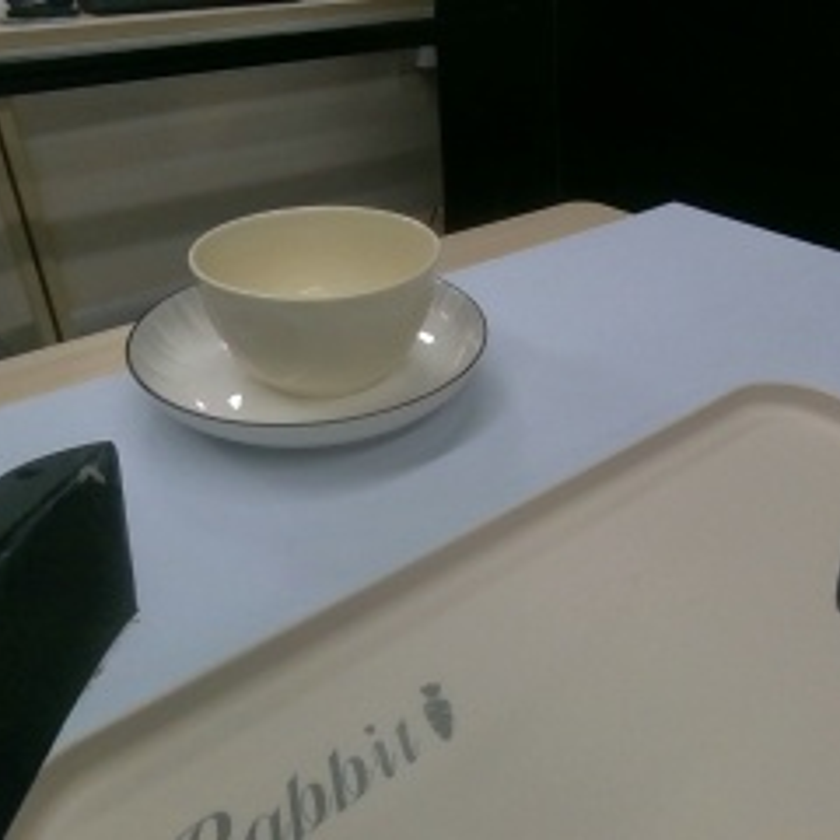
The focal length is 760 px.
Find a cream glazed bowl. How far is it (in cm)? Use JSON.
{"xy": [316, 274], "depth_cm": 42.1}
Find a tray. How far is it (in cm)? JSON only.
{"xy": [603, 677], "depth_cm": 24.2}
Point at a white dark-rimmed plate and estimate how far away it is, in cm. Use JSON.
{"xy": [187, 369], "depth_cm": 39.6}
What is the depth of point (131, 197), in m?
1.455
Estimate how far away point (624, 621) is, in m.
0.261
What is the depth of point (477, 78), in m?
1.368
